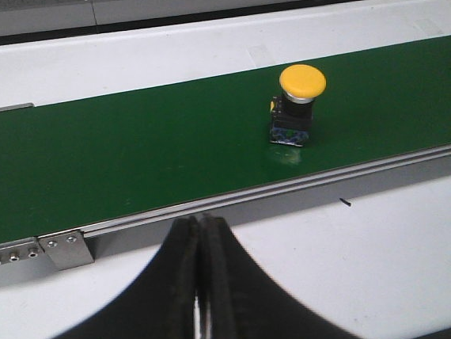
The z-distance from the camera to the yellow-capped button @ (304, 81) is 13 inches.
